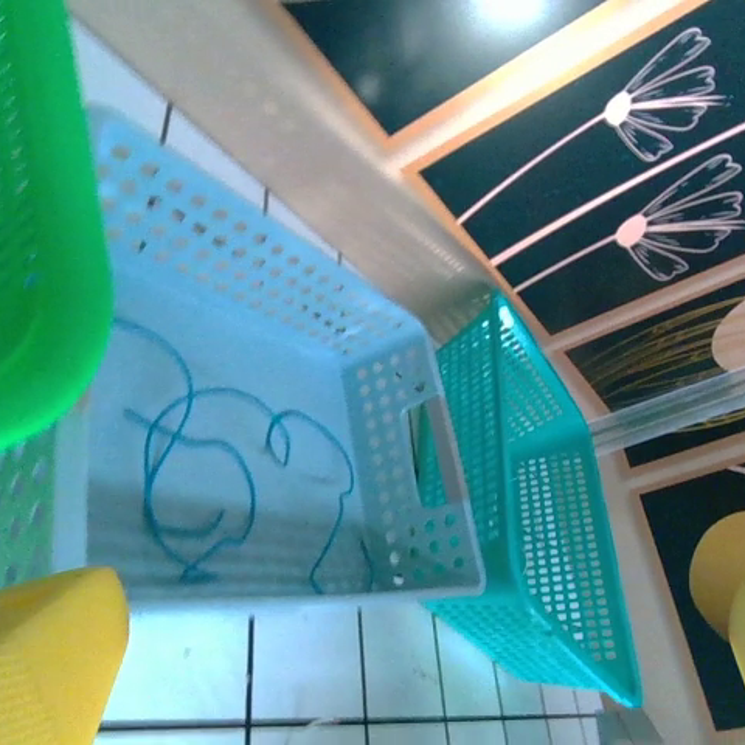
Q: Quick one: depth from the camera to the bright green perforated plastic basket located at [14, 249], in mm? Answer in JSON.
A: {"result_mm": 204}
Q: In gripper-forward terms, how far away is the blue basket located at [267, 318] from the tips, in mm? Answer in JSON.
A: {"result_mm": 326}
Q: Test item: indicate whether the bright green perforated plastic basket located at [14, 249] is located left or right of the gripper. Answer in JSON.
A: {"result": "left"}
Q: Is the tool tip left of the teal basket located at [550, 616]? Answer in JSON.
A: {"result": true}
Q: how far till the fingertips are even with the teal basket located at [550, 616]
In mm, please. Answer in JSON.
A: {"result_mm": 236}
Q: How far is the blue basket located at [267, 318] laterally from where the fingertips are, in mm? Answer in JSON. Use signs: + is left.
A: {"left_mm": 106}
